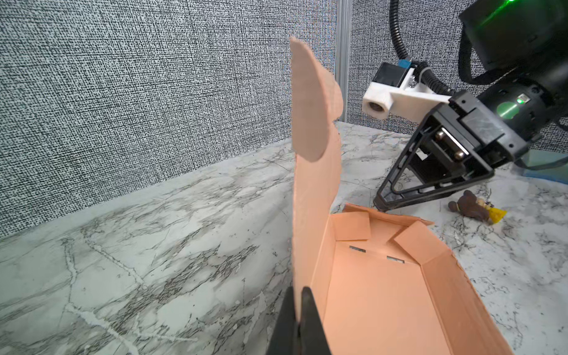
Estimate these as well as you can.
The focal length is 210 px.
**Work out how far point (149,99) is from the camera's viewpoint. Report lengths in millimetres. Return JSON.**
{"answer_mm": 473}

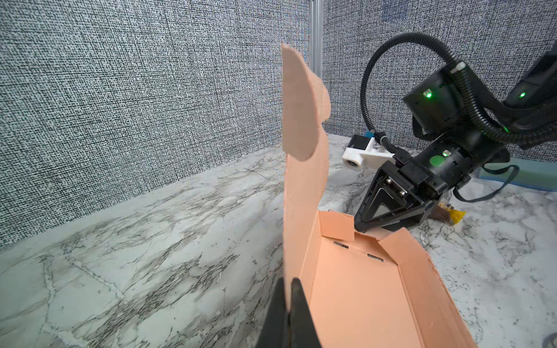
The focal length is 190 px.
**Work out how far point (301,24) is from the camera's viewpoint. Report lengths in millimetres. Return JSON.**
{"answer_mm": 698}

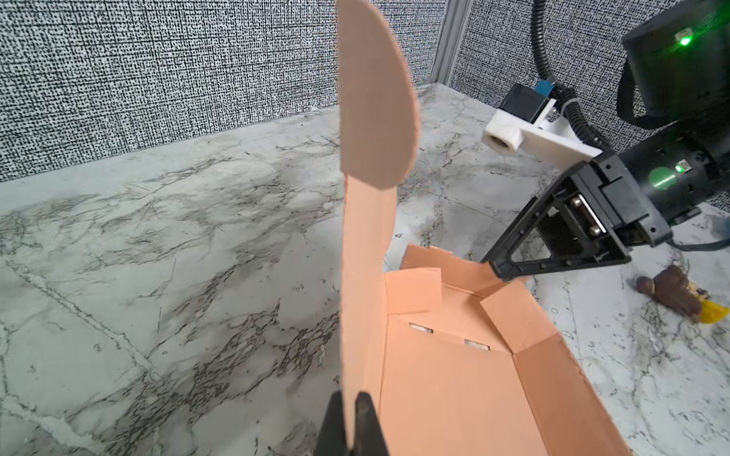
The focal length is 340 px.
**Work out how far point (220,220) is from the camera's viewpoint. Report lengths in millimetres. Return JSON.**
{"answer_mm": 323}

